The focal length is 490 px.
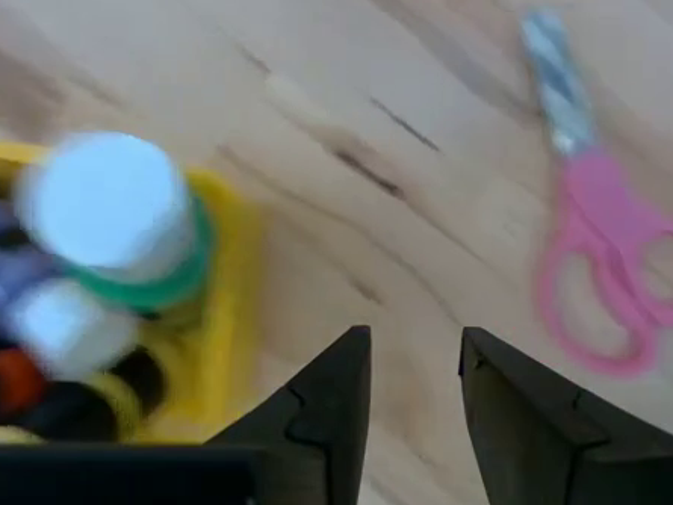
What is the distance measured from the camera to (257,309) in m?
0.196

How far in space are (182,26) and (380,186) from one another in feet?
0.307

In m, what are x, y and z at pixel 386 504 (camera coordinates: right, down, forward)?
(0.021, 0.104, 0.198)

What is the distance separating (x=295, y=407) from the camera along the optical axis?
0.223 ft

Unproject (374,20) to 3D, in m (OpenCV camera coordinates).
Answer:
(0.013, -0.079, 0.167)

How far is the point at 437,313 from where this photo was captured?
17.9 cm

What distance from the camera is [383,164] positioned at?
0.175m

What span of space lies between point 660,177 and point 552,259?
43 mm

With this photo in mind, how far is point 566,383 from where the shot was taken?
73 millimetres

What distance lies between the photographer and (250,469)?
0.113ft

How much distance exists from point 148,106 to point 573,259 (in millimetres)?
166

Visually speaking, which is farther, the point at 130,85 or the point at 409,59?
the point at 130,85

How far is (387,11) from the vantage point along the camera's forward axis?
166 mm

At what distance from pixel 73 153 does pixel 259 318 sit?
111 millimetres

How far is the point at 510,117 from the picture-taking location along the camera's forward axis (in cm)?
16.1

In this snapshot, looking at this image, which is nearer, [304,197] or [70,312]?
[70,312]

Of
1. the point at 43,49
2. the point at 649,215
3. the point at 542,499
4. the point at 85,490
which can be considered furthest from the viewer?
the point at 43,49

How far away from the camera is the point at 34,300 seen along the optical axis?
0.158 meters

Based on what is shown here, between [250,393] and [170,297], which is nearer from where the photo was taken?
[170,297]

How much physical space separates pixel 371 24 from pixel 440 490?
6.97 inches

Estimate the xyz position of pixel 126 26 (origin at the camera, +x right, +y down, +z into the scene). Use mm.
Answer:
(-78, -84, 190)

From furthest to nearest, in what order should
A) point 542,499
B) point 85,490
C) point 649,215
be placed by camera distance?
point 649,215
point 542,499
point 85,490

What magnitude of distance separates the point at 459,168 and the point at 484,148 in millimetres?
11
